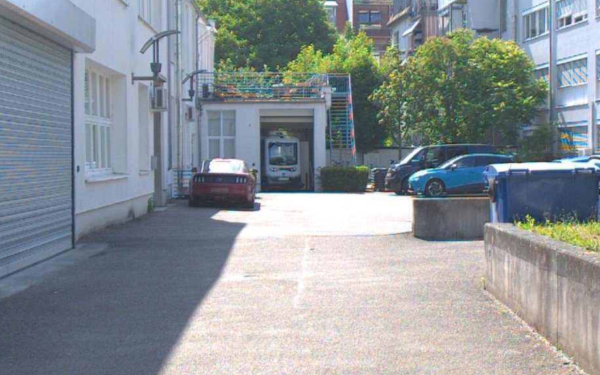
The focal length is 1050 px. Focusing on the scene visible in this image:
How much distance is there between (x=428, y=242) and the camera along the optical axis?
58.5ft

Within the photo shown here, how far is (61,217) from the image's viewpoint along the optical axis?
1706 cm

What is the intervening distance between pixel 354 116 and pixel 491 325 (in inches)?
1941

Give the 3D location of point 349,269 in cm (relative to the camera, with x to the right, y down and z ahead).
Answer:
(69, 109, 1463)

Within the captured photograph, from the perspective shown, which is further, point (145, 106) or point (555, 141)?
point (555, 141)

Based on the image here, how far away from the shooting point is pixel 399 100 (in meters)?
54.7

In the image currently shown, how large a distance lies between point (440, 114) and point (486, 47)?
4465mm

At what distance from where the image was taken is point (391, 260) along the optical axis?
15365mm

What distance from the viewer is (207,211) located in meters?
29.3

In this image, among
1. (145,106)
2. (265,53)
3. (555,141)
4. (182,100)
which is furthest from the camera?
(265,53)

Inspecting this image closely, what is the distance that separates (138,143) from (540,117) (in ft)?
109

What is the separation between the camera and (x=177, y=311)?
35.6 ft

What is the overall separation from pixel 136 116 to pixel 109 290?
1285 cm

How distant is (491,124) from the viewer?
5131 centimetres

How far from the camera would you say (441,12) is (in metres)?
71.6

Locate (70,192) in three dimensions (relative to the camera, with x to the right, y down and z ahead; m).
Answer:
(-3.81, 0.07, 17.76)

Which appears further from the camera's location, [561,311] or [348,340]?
[348,340]

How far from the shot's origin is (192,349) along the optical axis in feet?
28.6

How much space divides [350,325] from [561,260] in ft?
7.29

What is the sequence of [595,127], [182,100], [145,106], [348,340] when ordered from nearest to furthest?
[348,340] → [145,106] → [182,100] → [595,127]

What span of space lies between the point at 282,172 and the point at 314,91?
13.3ft

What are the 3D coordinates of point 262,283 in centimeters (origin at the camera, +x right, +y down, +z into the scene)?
(-47, 115, 1337)

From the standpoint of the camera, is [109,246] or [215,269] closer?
[215,269]
